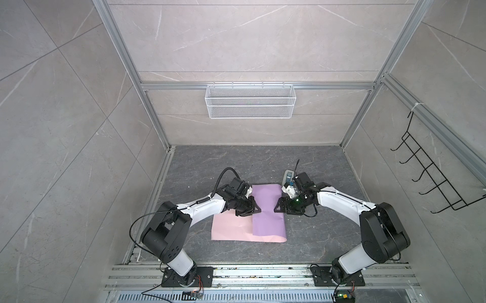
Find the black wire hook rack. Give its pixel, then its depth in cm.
(441, 191), 64.1 cm
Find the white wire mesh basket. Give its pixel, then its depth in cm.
(221, 104), 95.2 cm
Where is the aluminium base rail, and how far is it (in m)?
(232, 283), 0.743 m
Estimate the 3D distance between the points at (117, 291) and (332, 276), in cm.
85.2
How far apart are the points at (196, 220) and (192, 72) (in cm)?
71.1
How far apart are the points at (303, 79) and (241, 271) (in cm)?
93.5
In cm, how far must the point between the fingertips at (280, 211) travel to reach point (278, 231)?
10.4
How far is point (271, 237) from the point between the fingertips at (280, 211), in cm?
12.6
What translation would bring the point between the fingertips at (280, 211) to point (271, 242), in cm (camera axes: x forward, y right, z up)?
-3.9, -5.1, -13.1
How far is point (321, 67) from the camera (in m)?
0.88
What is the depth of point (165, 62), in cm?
86.2
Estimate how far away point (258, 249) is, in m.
0.82
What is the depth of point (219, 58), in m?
0.84
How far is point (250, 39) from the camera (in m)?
0.79
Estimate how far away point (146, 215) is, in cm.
44.7
